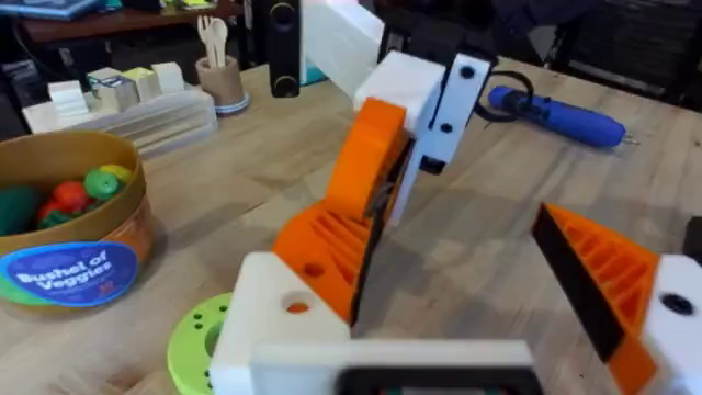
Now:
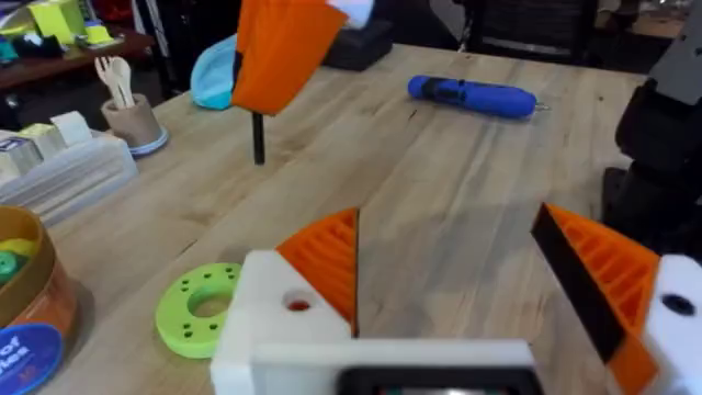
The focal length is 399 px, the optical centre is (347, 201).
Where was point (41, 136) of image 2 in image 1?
[141, 79]
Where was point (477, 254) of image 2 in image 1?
[538, 273]
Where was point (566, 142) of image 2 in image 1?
[651, 181]
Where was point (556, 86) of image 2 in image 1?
[648, 122]
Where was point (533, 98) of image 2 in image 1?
[622, 129]
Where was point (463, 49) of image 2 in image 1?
[548, 69]
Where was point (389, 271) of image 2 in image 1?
[445, 271]
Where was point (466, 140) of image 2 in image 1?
[542, 159]
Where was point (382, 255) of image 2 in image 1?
[440, 254]
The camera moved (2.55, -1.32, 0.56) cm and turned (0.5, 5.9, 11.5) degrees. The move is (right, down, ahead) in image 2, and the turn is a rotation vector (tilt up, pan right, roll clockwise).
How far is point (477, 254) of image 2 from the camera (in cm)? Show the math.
Match in image 1: (538, 273)
Lens distortion: small
Corrected for the turn = (538, 273) rotated by (-0.5, -5.9, -11.5) degrees = (500, 239)
Disparity in x = 500 - 477 = 23 px
Pixels from centre = 500 - 347 = 153 px
Depth = (focal length * move right - pixels from centre * move ahead) / disparity = (399 * 2.55 - 153 * 0.56) / 23 = (1017.45 - 85.68) / 23 = 931.77 / 23 = 40.5 cm
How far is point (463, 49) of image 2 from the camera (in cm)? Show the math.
Match in image 1: (548, 69)
Lens distortion: small
Corrected for the turn = (548, 69) rotated by (-0.5, -5.9, -11.5) degrees = (471, 46)
Disparity in x = 471 - 463 = 8 px, too small to triangulate
Estimated depth: about 183.5 cm
